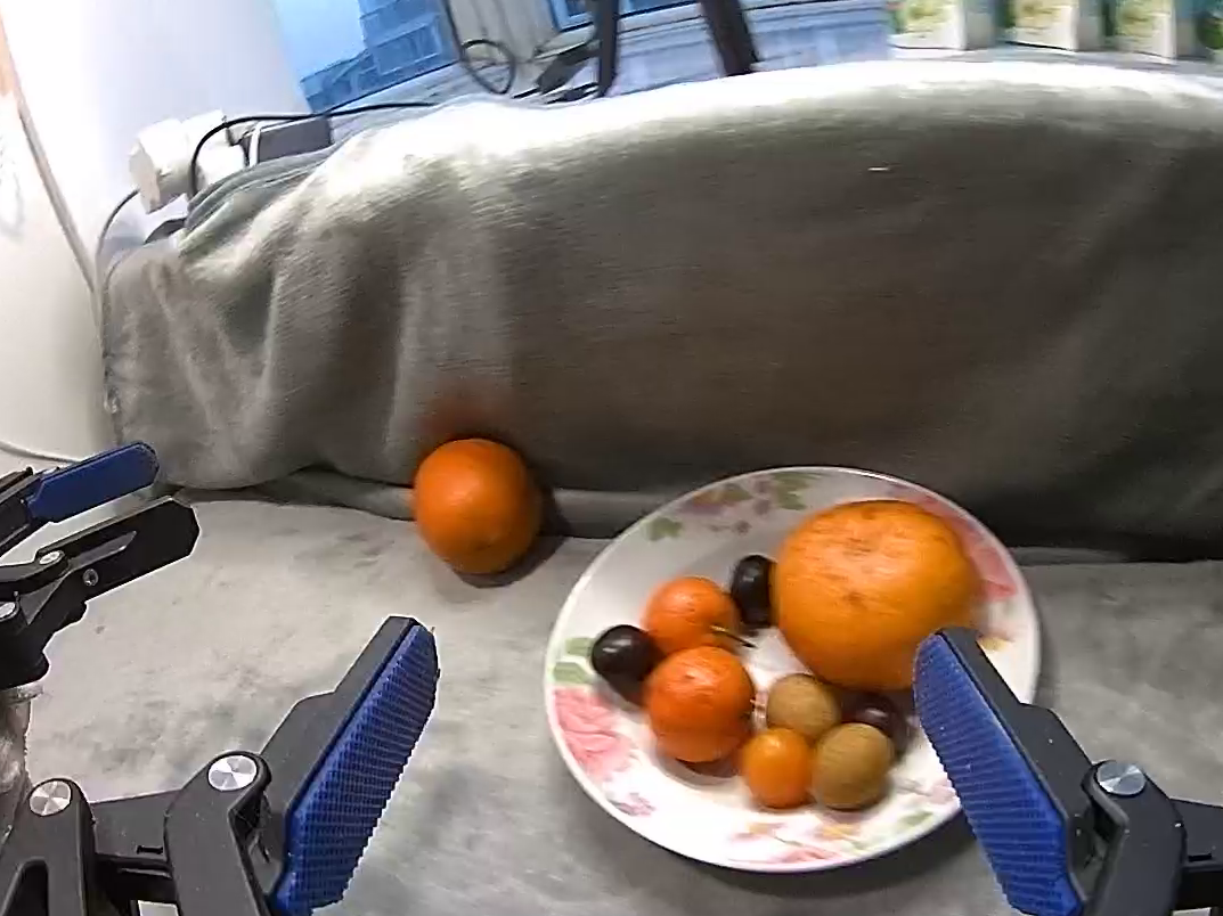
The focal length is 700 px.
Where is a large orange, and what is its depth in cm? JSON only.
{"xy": [866, 589], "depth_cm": 21.5}
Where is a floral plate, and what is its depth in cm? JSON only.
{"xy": [893, 836], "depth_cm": 17.3}
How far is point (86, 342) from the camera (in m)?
0.43
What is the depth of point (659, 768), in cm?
22.4
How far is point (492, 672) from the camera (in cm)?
29.3
